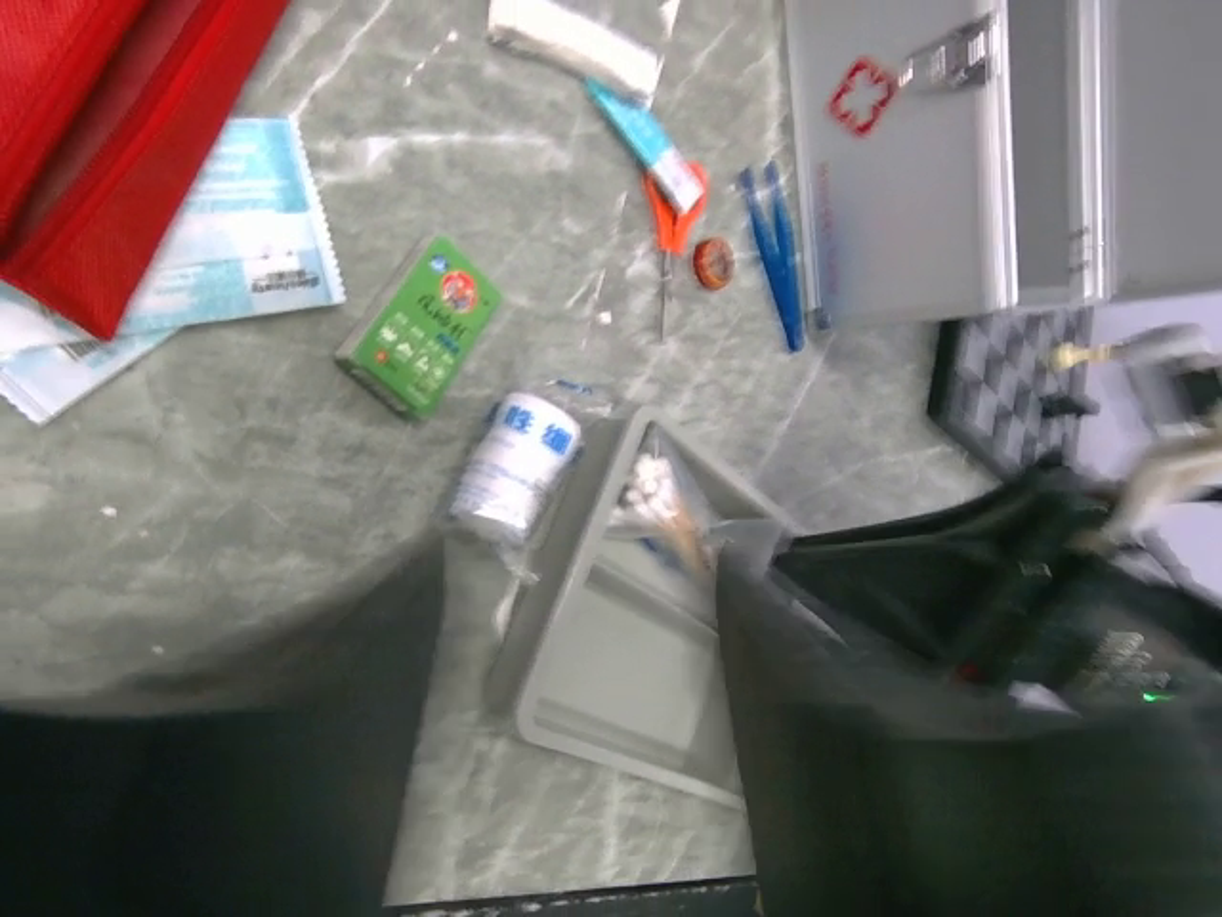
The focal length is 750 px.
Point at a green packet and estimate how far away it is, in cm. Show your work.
Location: (417, 333)
Edge pixels: (375, 394), (471, 265)
Span in pixels = sqrt((471 - 375)^2 + (394 - 265)^2) = 161 px
Real span ≈ 5.9 cm
Distance from the camera = focal length * real span / span in pixels = 750 * 5.9 / 161 = 27.5 cm
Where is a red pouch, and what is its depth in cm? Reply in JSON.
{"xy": [121, 90], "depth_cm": 18.8}
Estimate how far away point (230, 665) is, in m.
0.082
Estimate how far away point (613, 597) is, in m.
0.353
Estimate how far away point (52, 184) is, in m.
0.180
